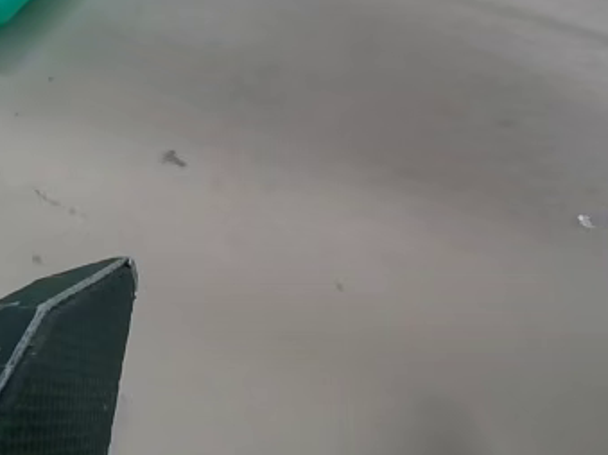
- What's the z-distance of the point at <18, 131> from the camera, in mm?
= 209
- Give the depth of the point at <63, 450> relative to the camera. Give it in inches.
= 2.9
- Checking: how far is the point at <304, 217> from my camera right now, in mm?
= 186
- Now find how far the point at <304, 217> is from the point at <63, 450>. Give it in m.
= 0.118
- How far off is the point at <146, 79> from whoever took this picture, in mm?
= 234
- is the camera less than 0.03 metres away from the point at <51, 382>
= No
